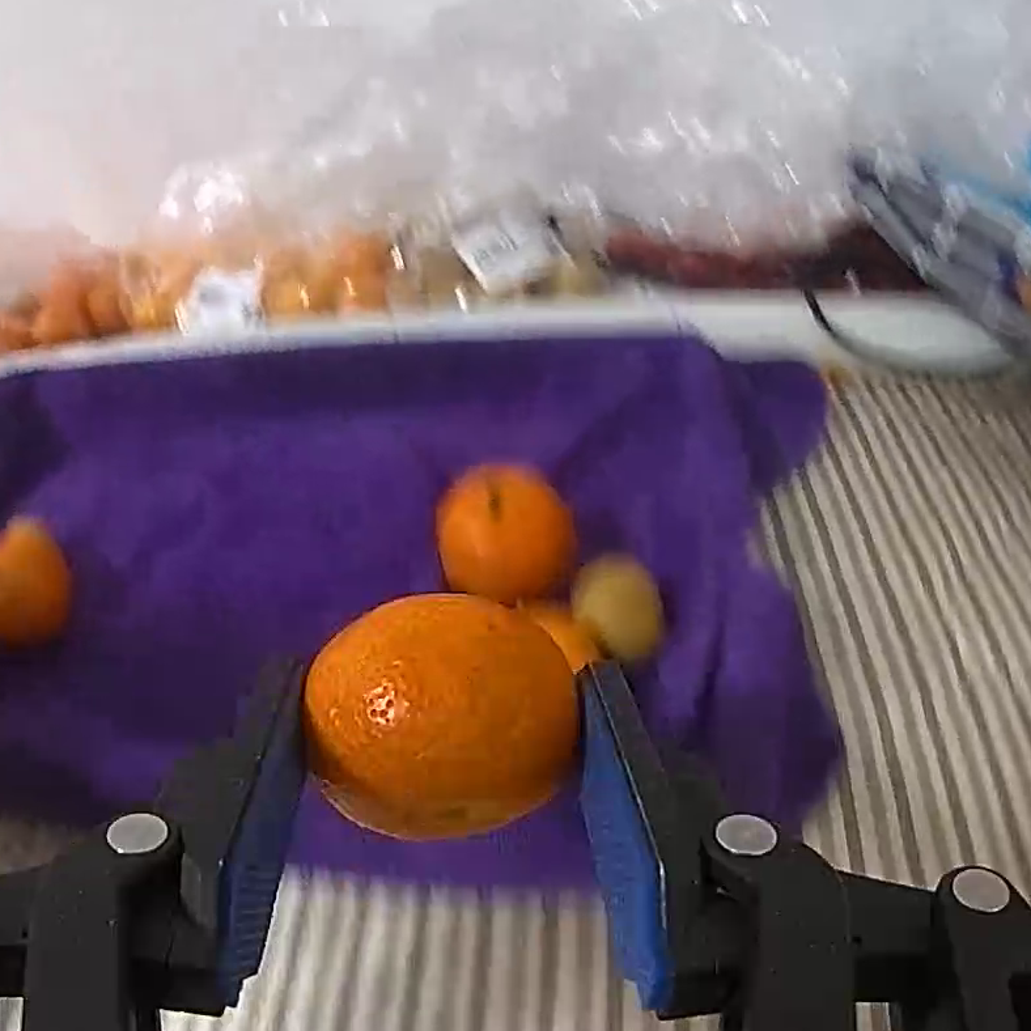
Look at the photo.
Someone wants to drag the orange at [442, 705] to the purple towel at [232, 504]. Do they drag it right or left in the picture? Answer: left
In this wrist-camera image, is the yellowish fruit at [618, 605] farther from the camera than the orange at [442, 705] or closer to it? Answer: farther
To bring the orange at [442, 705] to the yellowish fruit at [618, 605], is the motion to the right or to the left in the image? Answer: right
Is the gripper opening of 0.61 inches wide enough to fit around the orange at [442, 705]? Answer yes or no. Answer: no
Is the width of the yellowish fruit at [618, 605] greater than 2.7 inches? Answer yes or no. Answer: no
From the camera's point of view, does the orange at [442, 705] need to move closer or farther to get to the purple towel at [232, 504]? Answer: farther
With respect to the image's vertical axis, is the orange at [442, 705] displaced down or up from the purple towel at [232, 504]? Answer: down
